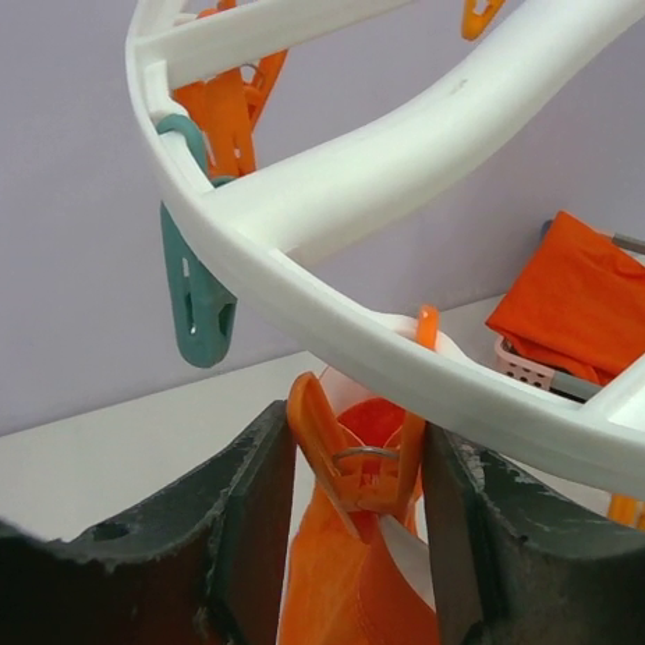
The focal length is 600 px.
Determine whether the orange peg at [361, 453] is within 30 mm of the end-effector fingertips. Yes
